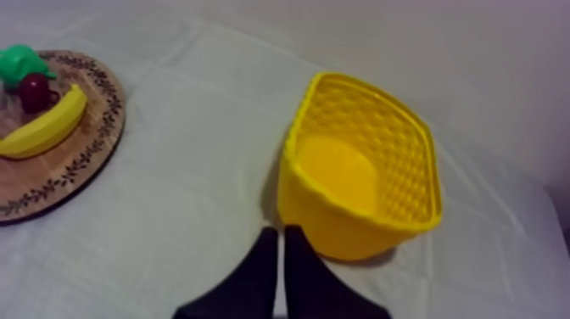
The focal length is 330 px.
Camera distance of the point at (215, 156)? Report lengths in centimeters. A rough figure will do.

approximately 41 centimeters

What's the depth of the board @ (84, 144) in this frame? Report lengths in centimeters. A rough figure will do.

approximately 33 centimeters

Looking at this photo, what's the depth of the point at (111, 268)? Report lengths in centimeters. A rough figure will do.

approximately 27 centimeters

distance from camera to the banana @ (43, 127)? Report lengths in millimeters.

approximately 296 millimeters

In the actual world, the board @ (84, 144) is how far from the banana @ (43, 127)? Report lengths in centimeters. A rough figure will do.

approximately 6 centimeters

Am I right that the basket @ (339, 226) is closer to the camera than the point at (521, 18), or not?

yes

